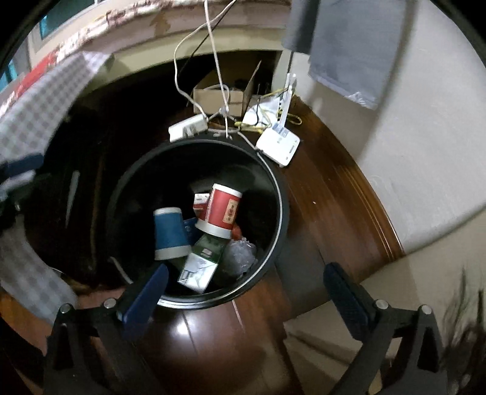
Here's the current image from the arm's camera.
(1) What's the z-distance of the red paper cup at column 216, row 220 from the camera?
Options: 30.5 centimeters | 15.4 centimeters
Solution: 30.5 centimeters
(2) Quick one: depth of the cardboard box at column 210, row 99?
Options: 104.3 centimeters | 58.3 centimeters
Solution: 58.3 centimeters
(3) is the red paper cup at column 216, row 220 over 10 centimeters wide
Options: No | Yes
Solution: No
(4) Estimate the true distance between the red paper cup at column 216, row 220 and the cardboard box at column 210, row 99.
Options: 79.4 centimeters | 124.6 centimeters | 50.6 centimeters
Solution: 50.6 centimeters
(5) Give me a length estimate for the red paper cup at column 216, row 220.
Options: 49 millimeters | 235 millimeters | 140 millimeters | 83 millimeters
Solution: 83 millimeters
